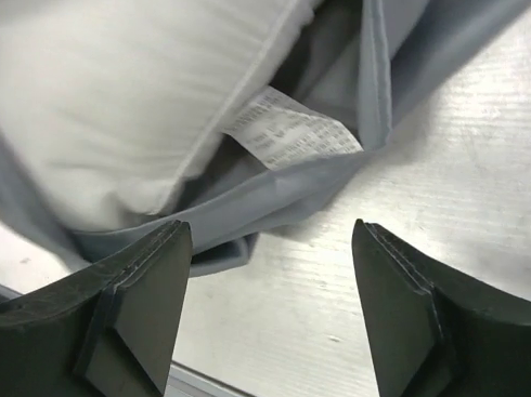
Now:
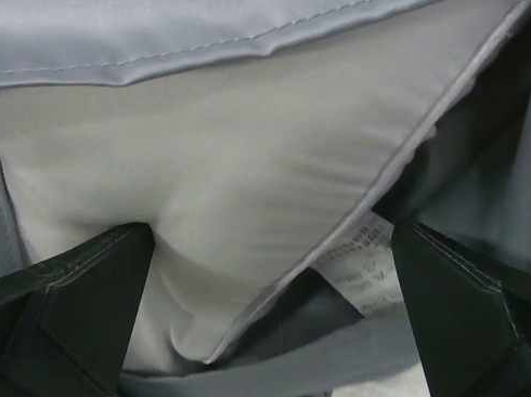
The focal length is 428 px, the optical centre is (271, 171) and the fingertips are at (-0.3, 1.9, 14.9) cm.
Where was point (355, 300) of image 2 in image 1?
[262, 156]
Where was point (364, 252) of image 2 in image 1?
[268, 115]
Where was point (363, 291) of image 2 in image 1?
[268, 148]
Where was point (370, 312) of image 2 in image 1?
[274, 165]
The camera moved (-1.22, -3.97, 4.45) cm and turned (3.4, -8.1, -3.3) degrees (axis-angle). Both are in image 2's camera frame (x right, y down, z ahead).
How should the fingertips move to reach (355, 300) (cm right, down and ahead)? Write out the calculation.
Match in image 1: (262, 156)
Lens distortion: small
Corrected for the turn = (262, 156) rotated by (-3.4, 8.1, 3.3) degrees = (323, 183)
Disparity in y = 183 − 300 = -117 px
Pixels from centre = 183 − 171 = 12 px
Depth = (focal length × move down − pixels from centre × move ahead) ÷ disparity = (428 × (-3.97) − 12 × 4.45) ÷ (-117) = (-1699.16 − 53.4) ÷ (-117) = -1752.56 ÷ (-117) = 15.0 cm
Right of the camera = (x − centre x) × depth ÷ focal length = (355 − 271) × 15.0 ÷ 428 = 2.9 cm
Down from the camera = (y − centre y) × depth ÷ focal length = (300 − 171) × 15.0 ÷ 428 = 4.5 cm
Offset = (right, down, depth) − fingertips = (2.9, 4.5, 15.0) − (-0.3, 1.9, 14.9) = (3.2, 2.6, 0.1) cm
If I closed now, would that point be between the fingertips? maybe
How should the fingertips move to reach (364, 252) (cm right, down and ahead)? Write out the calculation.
Match in image 1: (268, 115)
Lens distortion: small
Corrected for the turn = (268, 115) rotated by (-3.4, 8.1, 3.3) degrees = (331, 142)
Disparity in y = 142 − 252 = -110 px
Pixels from centre = 142 − 171 = -29 px
Depth = (focal length × move down − pixels from centre × move ahead) ÷ disparity = (428 × (-3.97) − (-29) × 4.45) ÷ (-110) = (-1699.16 − (-129.05)) ÷ (-110) = -1570.11 ÷ (-110) = 14.3 cm
Right of the camera = (x − centre x) × depth ÷ focal length = (364 − 271) × 14.3 ÷ 428 = 3.1 cm
Down from the camera = (y − centre y) × depth ÷ focal length = (252 − 171) × 14.3 ÷ 428 = 2.7 cm
Offset = (right, down, depth) − fingertips = (3.1, 2.7, 14.3) − (-0.3, 1.9, 14.9) = (3.4, 0.8, -0.6) cm
If I closed now, would that point be between the fingertips? maybe
